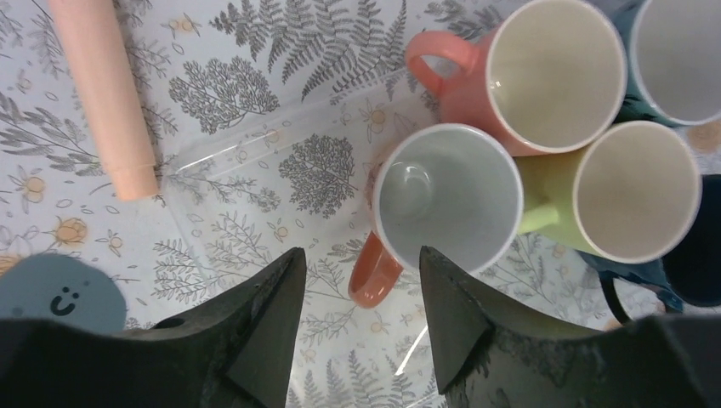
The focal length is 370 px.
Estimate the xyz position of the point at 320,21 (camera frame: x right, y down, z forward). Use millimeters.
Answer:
(-32, -139, 272)

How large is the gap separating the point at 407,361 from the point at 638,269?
0.184 metres

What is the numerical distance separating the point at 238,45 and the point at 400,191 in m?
0.158

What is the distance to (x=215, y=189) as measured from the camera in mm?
269

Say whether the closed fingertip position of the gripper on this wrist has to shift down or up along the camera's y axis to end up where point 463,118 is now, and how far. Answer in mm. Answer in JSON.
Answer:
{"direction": "up", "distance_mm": 75}

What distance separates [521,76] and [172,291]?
0.299 m

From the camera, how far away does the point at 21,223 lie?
0.821 feet

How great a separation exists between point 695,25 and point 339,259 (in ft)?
0.884

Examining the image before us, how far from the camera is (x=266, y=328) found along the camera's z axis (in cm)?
8.9

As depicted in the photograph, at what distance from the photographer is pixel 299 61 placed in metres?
0.272

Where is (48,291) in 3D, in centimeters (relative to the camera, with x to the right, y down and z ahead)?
(-22.2, 5.8, 25.6)

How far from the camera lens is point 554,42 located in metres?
0.212

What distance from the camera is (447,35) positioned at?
0.648ft

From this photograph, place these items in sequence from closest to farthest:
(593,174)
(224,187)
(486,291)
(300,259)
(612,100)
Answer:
1. (486,291)
2. (300,259)
3. (612,100)
4. (593,174)
5. (224,187)

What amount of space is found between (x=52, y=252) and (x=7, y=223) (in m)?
0.033

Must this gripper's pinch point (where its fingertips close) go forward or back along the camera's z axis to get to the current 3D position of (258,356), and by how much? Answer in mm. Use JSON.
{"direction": "back", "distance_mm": 67}

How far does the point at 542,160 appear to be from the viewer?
0.774 feet

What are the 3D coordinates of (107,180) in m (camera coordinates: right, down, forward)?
(-0.181, -0.019, 0.257)

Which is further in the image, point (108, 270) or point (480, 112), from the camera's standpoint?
point (108, 270)

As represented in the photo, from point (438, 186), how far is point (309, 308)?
5.39 inches

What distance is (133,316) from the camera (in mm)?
267

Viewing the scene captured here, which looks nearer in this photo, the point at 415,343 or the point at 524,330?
the point at 524,330

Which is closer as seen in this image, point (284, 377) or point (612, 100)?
point (284, 377)

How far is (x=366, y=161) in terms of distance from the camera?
286 millimetres

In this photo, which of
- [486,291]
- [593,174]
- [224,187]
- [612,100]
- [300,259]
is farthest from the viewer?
[224,187]

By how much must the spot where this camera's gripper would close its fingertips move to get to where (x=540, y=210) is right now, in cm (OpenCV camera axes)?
(10.6, -1.7, 6.8)

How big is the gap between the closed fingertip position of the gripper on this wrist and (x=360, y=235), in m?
0.140
